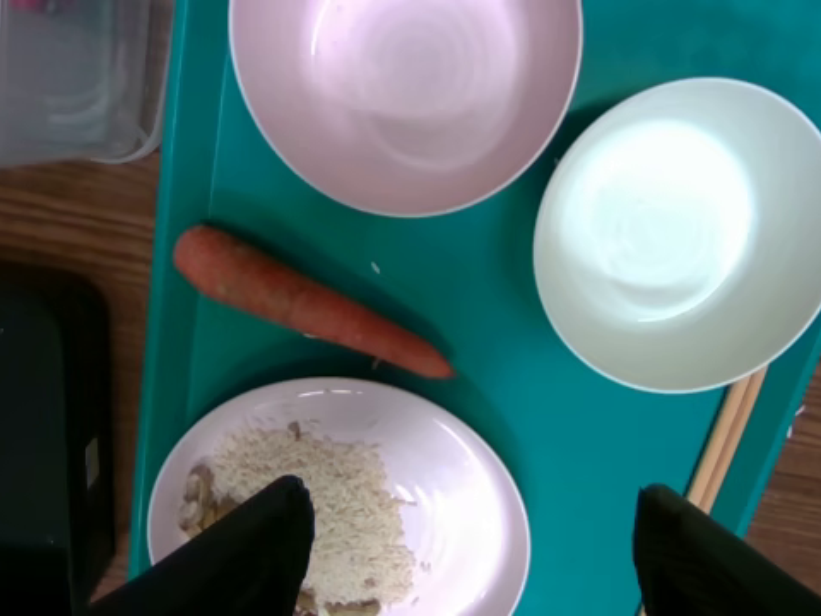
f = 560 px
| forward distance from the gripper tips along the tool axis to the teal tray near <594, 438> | 155mm |
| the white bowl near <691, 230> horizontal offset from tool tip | right 98mm |
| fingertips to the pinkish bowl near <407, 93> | left 28mm / up 51mm / forward 178mm |
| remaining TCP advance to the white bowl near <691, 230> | 170mm |
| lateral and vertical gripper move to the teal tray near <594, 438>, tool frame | right 61mm / down 112mm |
